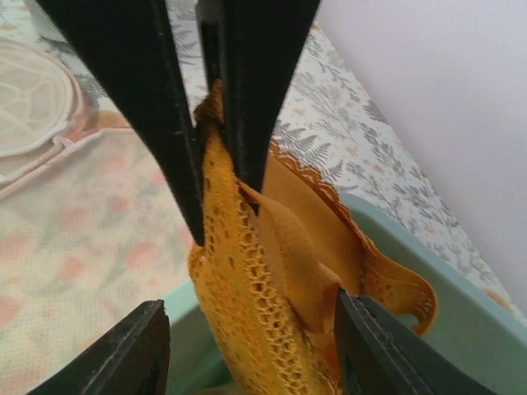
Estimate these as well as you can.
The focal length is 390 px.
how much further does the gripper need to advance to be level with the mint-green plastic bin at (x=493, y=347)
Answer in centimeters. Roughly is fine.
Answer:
6 cm along the approach axis.
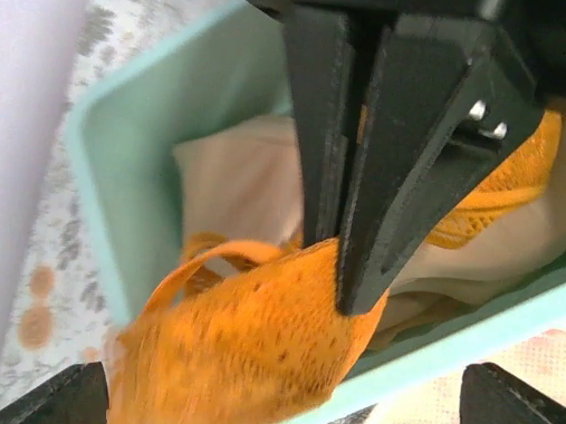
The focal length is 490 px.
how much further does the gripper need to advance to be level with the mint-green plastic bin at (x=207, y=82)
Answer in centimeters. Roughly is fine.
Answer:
24 cm along the approach axis.
